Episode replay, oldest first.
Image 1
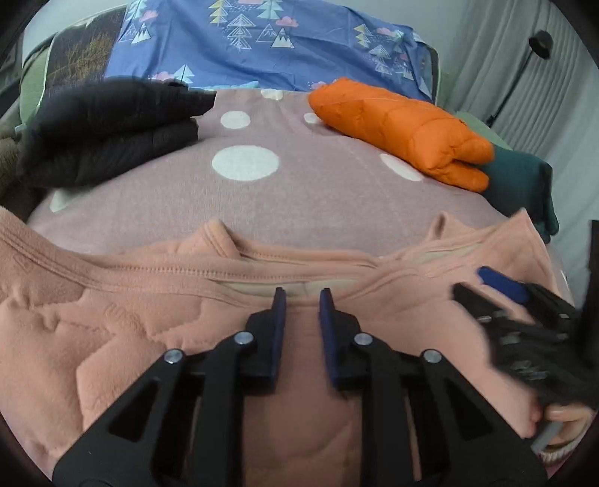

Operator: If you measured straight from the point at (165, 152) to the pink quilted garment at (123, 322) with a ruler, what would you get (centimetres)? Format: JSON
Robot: {"value_cm": 19.5}
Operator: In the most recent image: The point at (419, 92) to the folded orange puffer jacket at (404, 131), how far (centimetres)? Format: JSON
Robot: {"value_cm": 89.7}
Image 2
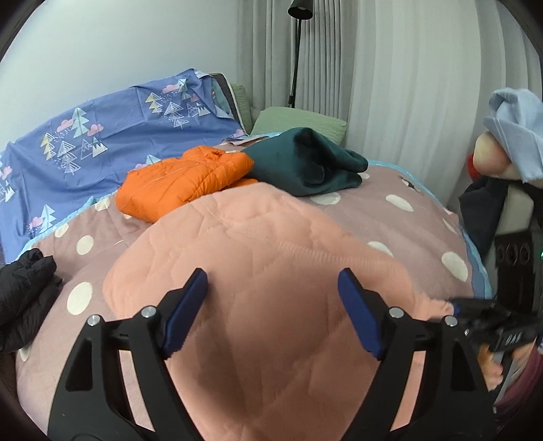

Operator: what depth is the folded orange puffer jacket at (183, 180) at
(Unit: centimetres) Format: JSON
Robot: {"value_cm": 36.2}
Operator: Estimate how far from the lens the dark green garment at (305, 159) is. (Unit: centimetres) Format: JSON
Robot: {"value_cm": 39.7}
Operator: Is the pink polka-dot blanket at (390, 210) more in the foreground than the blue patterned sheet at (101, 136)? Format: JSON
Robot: {"value": true}
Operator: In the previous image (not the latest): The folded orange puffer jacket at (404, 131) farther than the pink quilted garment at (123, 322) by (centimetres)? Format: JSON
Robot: {"value_cm": 19.6}
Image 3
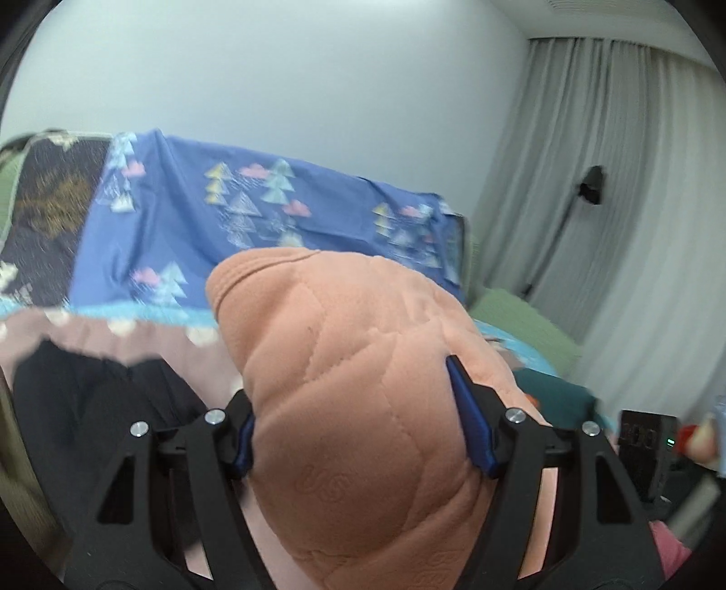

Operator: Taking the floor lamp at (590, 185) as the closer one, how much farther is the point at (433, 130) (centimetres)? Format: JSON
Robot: {"value_cm": 38.7}
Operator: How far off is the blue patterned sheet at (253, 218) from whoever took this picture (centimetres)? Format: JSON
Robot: {"value_cm": 78.7}
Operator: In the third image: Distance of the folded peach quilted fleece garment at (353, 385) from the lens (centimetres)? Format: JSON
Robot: {"value_cm": 8.3}
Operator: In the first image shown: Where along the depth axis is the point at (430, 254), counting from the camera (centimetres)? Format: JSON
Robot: {"value_cm": 18.3}
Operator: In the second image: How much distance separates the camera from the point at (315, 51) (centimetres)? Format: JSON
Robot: {"value_cm": 88.8}
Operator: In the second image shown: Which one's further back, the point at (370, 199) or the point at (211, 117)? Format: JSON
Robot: {"value": "point at (211, 117)"}
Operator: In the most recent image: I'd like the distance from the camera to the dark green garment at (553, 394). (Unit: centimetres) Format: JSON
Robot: {"value_cm": 42.7}
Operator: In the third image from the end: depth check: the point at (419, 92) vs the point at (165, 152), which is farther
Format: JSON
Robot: {"value": "point at (419, 92)"}
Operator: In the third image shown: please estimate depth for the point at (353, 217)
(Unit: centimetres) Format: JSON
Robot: {"value_cm": 96.0}
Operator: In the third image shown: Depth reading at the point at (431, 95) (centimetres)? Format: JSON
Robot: {"value_cm": 107.4}
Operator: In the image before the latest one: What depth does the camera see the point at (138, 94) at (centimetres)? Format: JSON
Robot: {"value_cm": 76.3}
